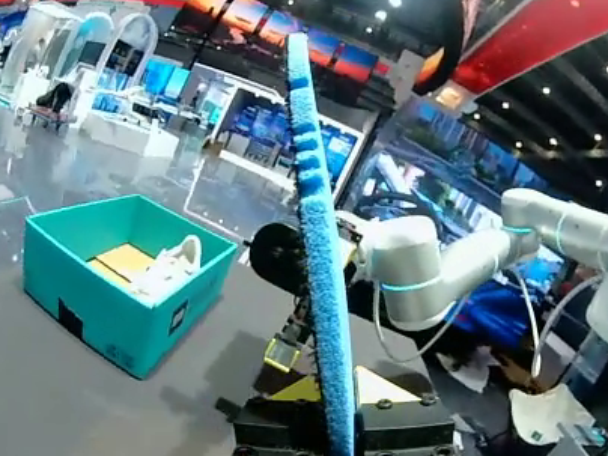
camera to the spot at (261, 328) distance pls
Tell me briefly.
About 0.70 m from the camera.
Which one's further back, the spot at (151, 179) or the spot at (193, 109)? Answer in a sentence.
It would be the spot at (193, 109).
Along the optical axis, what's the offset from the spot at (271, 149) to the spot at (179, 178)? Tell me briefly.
-2.34 m.
